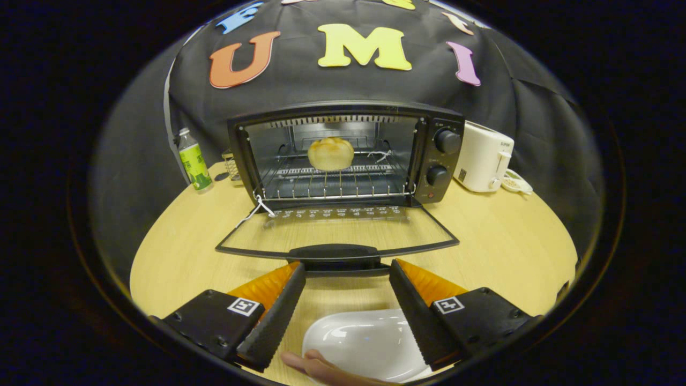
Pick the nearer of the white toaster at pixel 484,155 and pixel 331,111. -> pixel 331,111
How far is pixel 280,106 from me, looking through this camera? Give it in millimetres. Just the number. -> 191
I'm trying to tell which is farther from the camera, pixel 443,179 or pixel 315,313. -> pixel 443,179
